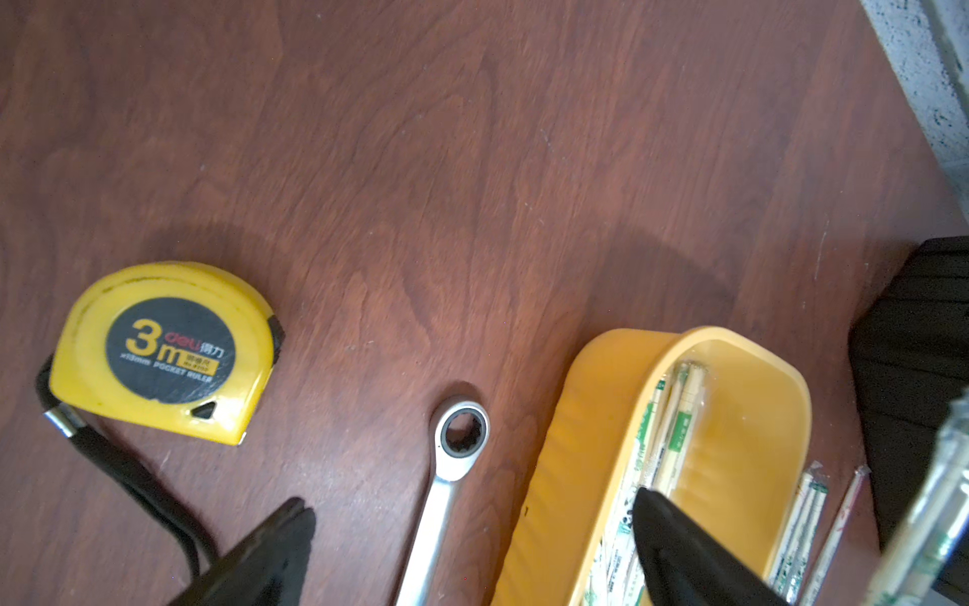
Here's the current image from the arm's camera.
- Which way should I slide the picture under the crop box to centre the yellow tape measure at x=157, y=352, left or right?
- right
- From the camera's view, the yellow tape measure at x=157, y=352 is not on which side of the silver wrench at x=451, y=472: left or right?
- right
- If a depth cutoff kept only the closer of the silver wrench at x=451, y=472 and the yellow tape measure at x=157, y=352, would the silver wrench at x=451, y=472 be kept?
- no
